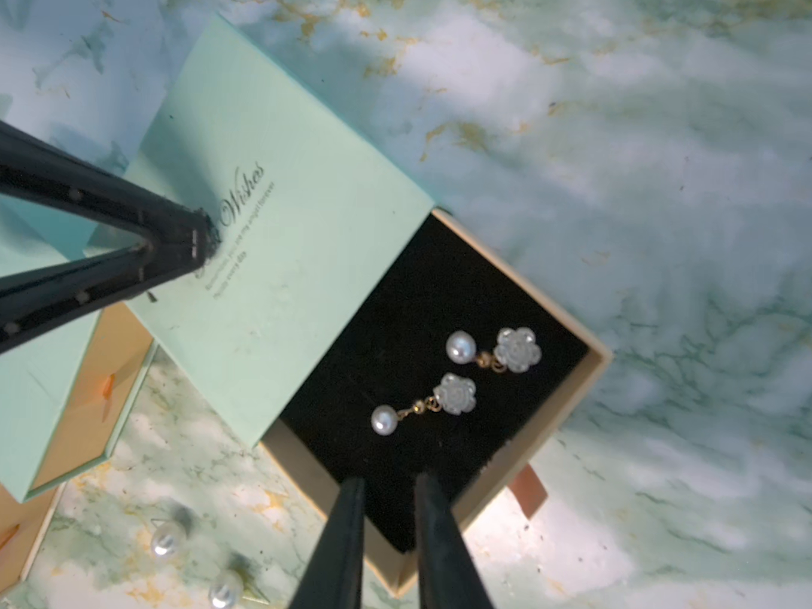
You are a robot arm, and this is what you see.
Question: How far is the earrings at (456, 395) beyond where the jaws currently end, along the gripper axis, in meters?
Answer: 0.026 m.

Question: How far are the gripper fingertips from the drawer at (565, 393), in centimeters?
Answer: 5.3 cm.

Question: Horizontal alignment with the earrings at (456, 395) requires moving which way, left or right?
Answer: Right.

